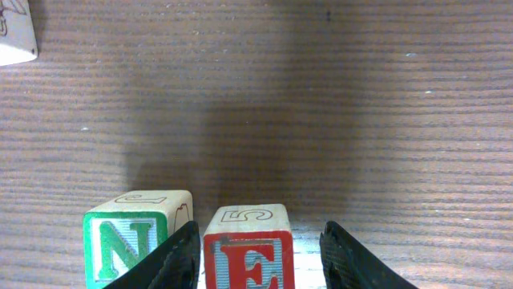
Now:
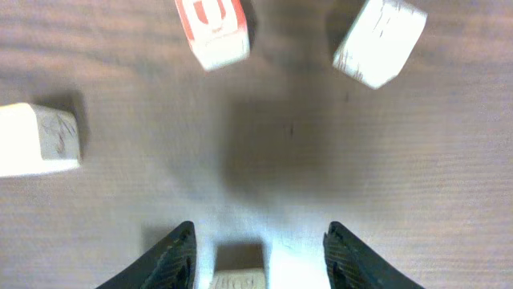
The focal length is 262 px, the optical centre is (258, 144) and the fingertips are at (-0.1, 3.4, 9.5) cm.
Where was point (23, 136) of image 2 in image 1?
out of view
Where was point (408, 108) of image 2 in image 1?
out of view
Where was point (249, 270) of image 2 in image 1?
[267, 204]
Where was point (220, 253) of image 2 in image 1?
[225, 190]
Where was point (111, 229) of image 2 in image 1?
[85, 148]
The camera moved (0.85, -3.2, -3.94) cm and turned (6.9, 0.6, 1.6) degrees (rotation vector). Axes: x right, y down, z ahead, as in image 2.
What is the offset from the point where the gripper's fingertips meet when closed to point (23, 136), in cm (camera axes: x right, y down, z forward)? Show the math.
In image 1: out of view, so can't triangulate
Depth ≈ 12.6 cm
Right of the camera ≈ -11.5 cm
Down from the camera ≈ -0.4 cm
From the fingertips = (right, down, depth) − fingertips = (-11.5, -0.4, 12.6) − (-0.1, 3.4, 9.5) = (-11.4, -3.8, 3.1) cm
Between the fingers? no
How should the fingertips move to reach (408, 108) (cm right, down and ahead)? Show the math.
In image 1: out of view, so can't triangulate
Depth ≈ 15.3 cm
Right of the camera = (x − centre x) × depth / focal length = (408 − 258) × 15.3 / 262 = 8.8 cm
Down from the camera = (y − centre y) × depth / focal length = (108 − 144) × 15.3 / 262 = -2.1 cm
From the fingertips = (right, down, depth) − fingertips = (8.8, -2.1, 15.3) − (-0.1, 3.4, 9.5) = (8.9, -5.5, 5.8) cm
Between the fingers? no
